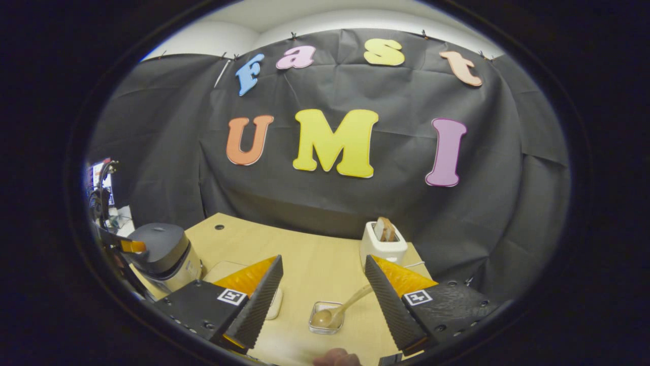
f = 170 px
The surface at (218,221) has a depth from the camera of 856 mm.
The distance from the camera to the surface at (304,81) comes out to 610 mm.
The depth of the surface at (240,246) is 639 mm.
